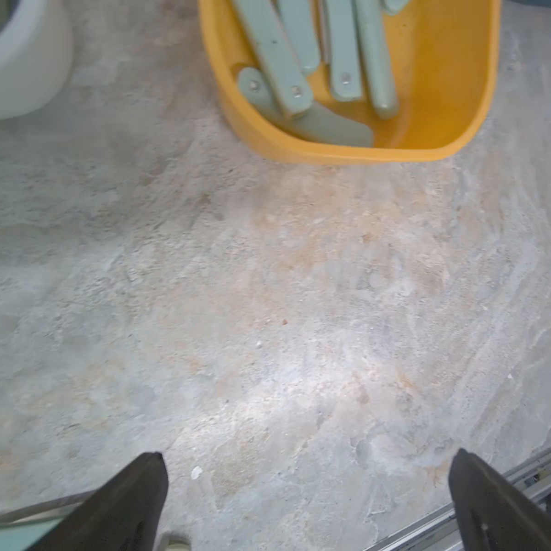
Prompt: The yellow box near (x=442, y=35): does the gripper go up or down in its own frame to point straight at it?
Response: up

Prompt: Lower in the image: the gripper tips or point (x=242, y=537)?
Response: point (x=242, y=537)

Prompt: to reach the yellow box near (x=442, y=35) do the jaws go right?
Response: yes

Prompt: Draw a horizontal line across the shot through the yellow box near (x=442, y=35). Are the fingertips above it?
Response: no

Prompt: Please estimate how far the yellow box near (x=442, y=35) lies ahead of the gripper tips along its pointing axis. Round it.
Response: around 19 cm

